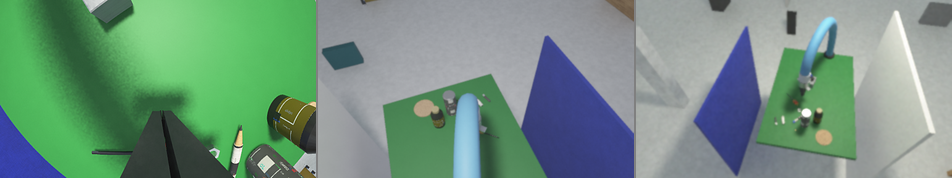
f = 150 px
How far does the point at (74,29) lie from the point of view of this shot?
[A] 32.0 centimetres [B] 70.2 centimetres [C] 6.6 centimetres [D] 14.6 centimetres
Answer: [D] 14.6 centimetres
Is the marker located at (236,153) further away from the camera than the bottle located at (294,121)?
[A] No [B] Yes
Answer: [B] Yes
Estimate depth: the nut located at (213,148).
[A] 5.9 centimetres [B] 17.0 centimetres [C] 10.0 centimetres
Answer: [B] 17.0 centimetres
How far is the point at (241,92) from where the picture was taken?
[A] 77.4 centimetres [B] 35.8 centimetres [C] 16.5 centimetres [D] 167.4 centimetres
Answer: [C] 16.5 centimetres
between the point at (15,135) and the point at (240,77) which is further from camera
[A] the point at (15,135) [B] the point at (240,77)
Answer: [A] the point at (15,135)
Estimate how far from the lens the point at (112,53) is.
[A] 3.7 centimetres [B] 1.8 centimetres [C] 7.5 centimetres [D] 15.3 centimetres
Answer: [D] 15.3 centimetres
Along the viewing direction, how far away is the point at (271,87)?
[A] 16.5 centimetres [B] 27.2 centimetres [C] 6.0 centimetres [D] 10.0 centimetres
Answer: [A] 16.5 centimetres
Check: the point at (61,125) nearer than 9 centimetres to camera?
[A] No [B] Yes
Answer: [A] No
